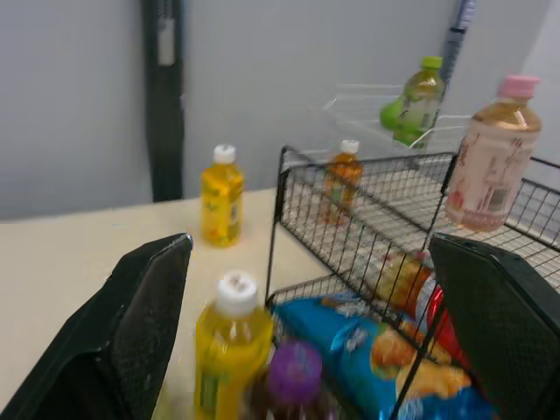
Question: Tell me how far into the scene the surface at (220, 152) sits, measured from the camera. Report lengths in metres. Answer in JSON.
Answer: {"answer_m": 0.486}

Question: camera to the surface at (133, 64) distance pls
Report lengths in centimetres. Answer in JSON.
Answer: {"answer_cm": 62.6}

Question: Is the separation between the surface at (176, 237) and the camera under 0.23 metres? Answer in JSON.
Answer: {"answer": true}

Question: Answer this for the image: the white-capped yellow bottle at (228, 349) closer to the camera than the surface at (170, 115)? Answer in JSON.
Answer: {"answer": true}

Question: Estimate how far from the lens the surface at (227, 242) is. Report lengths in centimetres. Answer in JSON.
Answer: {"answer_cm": 54.5}

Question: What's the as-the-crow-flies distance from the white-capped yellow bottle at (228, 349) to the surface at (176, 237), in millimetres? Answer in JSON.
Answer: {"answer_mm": 175}

